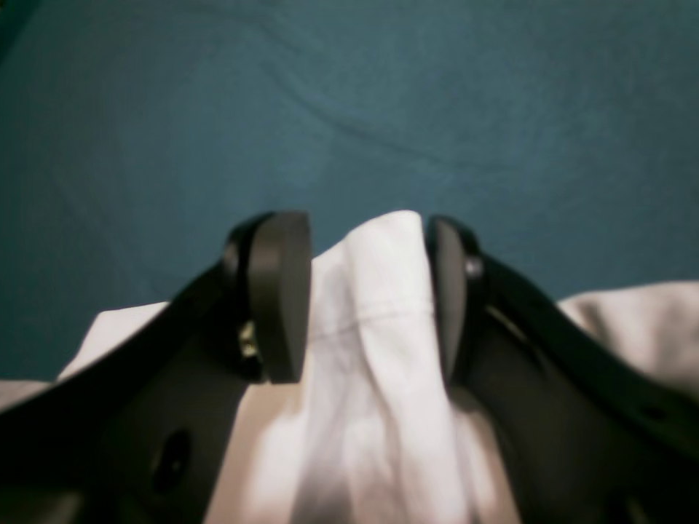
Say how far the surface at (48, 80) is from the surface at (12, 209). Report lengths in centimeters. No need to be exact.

The distance is about 11 centimeters.

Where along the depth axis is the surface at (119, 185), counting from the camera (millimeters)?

238 millimeters.

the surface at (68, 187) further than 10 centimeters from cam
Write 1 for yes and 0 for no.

1

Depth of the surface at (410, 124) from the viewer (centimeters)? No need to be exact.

Close to 14 centimeters.

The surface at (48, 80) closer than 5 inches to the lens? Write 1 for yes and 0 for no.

0

